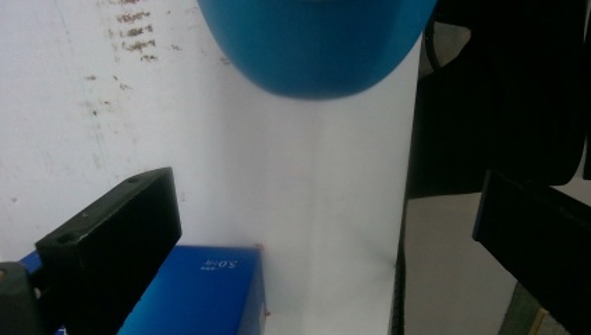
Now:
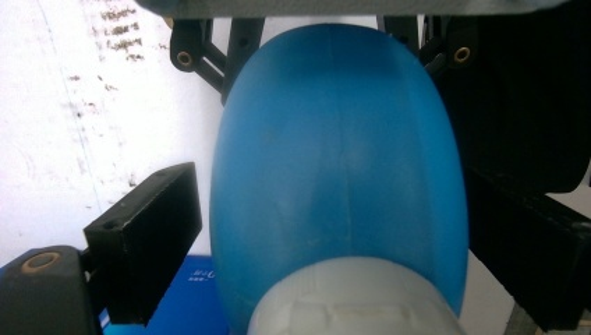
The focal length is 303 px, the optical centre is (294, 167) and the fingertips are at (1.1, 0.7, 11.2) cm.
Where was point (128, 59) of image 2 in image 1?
[143, 59]
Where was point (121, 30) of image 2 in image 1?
[136, 31]
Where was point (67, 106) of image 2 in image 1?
[84, 105]
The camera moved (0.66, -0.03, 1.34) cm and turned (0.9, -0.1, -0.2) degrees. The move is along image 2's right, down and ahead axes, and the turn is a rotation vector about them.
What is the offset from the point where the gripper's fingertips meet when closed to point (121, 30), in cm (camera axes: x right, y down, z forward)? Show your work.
Match in image 1: (136, 31)
Lens distortion: small
With the camera's turn undone = (136, 31) rotated by (-0.9, 0.1, 0.2) degrees = (138, 36)
Parallax in x = 138 - 121 = 17 px
Pixels from centre = 138 - 294 = -156 px
Depth = (focal length · move right - pixels from centre · move ahead) / parallax = (303 · 0.66 - (-156) · 1.34) / 17 = (199.98 - (-209.04)) / 17 = 409.02 / 17 = 24.1 cm
Right of the camera ≈ -13.9 cm
Down from the camera ≈ -11.0 cm
Offset = (right, down, depth) - fingertips = (-13.9, -11.0, 24.1) - (1.1, 0.7, 11.2) = (-15.0, -11.7, 12.9) cm
Between the fingers? no
